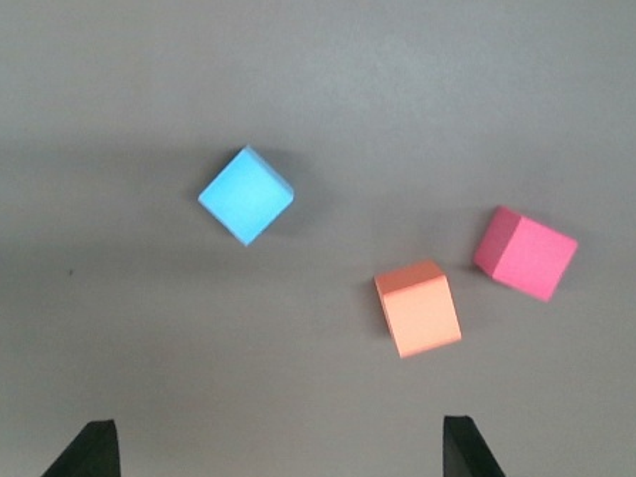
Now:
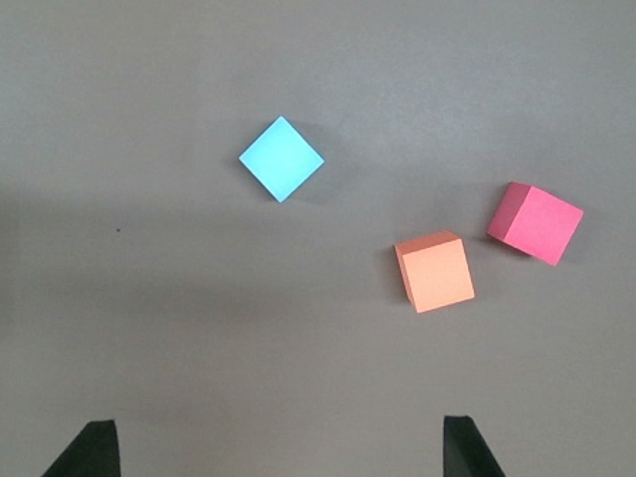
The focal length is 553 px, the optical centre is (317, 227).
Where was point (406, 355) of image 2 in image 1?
[389, 391]
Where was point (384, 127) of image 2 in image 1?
[360, 151]
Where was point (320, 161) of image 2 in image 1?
[290, 196]
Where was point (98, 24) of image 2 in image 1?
[32, 44]
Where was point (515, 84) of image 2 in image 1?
[503, 99]
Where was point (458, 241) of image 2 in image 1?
[443, 276]
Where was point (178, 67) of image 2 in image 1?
[126, 91]
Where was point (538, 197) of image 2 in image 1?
[529, 226]
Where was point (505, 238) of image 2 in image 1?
[494, 272]
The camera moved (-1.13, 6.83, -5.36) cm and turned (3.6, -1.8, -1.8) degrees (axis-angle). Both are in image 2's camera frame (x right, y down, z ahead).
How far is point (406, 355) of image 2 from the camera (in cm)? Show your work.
In image 1: (389, 391)
Lens distortion: small
With the camera's turn undone = (389, 391) rotated by (-3.6, 1.8, 1.8) degrees = (403, 433)
Parallax in y = 433 − 355 = 78 px
Pixels from centre = 433 − 227 = 206 px
Depth = (focal length × move down − pixels from centre × move ahead) ÷ parallax = (553 × 6.83 − 206 × (-5.36)) ÷ 78 = (3776.99 − (-1104.16)) ÷ 78 = 4881.15 ÷ 78 = 62.6 cm
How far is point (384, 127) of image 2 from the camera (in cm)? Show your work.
In image 1: (360, 151)
Lens distortion: small
With the camera's turn undone = (360, 151) rotated by (-3.6, 1.8, 1.8) degrees = (379, 188)
Parallax in y = 188 − 127 = 61 px
Pixels from centre = 188 − 227 = -39 px
Depth = (focal length × move down − pixels from centre × move ahead) ÷ parallax = (553 × 6.83 − (-39) × (-5.36)) ÷ 61 = (3776.99 − 209.04) ÷ 61 = 3567.95 ÷ 61 = 58.5 cm
